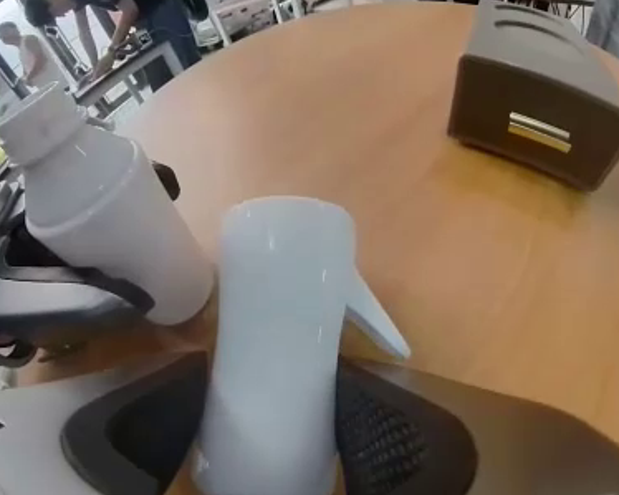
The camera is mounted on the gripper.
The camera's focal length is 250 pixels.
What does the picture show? A gripper holds a white container with a handle over a round wooden table, with a white bottle and a brown box nearby and people in the background.
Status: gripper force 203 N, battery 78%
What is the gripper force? 203 N
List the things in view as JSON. ["white bottle", "white cup-like container with a handle", "brown box", "wooden table", "robot grippers", "people in the background"]
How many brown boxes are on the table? There is one brown box on the table.
Could you check if the bottle at x=105, y=212 is closer to the camera than 0.2 metres? yes
Give the 3D distance separating the spot at x=416, y=146 and the bottle at x=105, y=212. 0.203 metres
